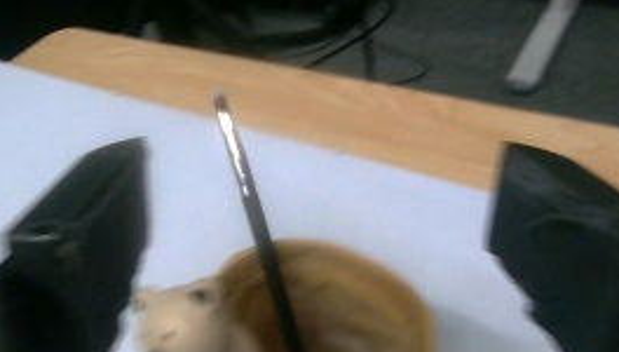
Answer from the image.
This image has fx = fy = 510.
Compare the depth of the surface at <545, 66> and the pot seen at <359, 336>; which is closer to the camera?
pot seen at <359, 336>
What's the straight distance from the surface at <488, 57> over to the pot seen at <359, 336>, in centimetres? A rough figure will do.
137
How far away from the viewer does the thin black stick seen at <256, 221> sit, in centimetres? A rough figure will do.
18
